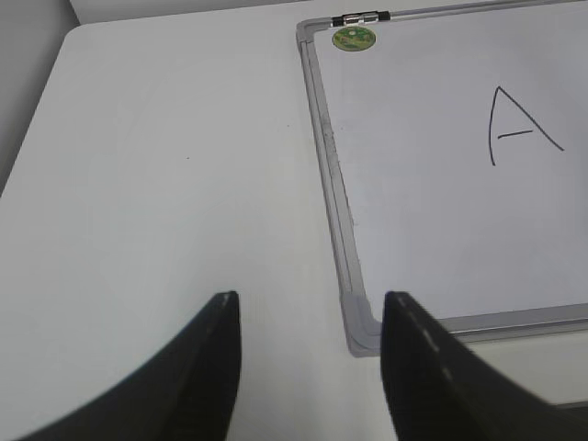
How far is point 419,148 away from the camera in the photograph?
1.528 feet

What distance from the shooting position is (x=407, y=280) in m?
0.374

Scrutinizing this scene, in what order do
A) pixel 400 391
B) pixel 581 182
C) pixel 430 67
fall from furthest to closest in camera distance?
pixel 430 67 > pixel 581 182 > pixel 400 391

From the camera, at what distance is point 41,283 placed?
1.292 feet

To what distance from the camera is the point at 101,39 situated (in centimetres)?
63.4

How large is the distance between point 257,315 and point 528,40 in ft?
1.578

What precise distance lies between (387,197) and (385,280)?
0.089 meters

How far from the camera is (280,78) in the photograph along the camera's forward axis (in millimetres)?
557

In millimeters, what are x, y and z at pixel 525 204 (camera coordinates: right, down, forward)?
(211, -1, 414)

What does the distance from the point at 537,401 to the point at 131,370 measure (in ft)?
1.079

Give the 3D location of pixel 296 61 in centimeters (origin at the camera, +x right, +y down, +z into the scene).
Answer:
(0.3, -18.4, 57.6)

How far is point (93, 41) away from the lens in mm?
632

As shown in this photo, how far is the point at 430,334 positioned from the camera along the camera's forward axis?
0.093 m

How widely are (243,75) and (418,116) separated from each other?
0.219 metres

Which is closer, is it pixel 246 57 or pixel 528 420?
pixel 528 420

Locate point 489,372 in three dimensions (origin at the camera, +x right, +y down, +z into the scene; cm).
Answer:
(3.4, 2.9, 8.0)

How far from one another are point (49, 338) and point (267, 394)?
0.182 metres

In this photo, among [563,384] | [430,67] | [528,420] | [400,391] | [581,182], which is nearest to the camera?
[528,420]

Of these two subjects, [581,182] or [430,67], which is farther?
[430,67]

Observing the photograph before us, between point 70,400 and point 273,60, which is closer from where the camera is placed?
point 70,400

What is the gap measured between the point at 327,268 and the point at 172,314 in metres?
0.134

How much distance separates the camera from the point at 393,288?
370 mm

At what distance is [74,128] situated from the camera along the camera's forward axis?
0.519 meters
